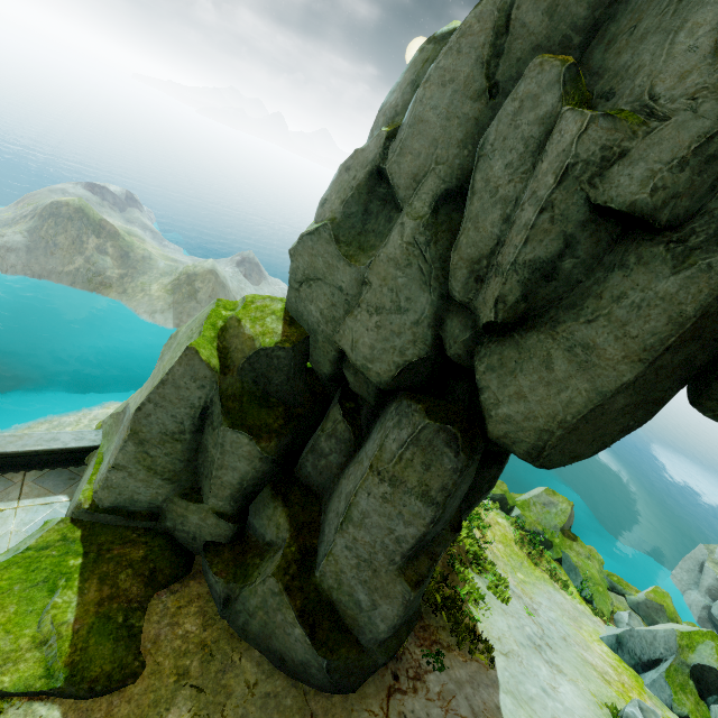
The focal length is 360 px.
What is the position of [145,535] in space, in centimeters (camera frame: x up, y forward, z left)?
(-460, 934, 556)

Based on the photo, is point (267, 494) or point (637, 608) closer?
point (267, 494)

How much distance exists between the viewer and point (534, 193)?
4.67 m

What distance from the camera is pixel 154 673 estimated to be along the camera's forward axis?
741cm

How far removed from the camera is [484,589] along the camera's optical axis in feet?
43.0

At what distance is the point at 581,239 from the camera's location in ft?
15.2

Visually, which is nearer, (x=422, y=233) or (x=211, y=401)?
(x=422, y=233)

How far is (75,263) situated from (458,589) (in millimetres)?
44828

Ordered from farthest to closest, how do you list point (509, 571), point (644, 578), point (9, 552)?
point (644, 578), point (509, 571), point (9, 552)

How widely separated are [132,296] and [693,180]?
4462 cm

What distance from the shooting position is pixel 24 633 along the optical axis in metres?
7.08

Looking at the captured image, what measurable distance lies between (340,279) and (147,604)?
8706mm

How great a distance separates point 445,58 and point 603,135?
3.10 metres

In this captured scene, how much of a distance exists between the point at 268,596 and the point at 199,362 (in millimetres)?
5627

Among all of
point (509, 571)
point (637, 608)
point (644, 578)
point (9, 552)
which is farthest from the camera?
point (644, 578)

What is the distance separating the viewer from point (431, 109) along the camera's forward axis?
5.92 m

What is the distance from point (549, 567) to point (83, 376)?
1505 inches

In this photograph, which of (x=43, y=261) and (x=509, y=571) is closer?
(x=509, y=571)

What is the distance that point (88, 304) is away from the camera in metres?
37.0

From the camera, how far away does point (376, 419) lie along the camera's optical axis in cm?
896

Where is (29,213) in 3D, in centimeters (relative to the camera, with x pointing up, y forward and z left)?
(1569, 3878, 3557)

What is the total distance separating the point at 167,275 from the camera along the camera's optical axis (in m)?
40.8

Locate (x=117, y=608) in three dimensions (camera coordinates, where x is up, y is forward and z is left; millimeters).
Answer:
(-5486, 7891, 5314)
